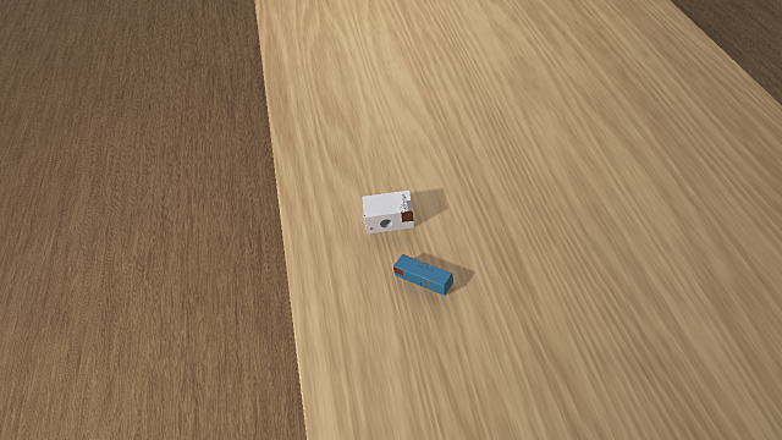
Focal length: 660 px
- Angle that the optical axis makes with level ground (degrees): 46
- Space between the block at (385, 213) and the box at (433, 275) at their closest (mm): 63
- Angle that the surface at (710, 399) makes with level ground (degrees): 0
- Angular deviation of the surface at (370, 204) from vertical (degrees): 90
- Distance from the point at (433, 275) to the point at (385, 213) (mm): 122
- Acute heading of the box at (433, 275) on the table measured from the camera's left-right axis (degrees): 31
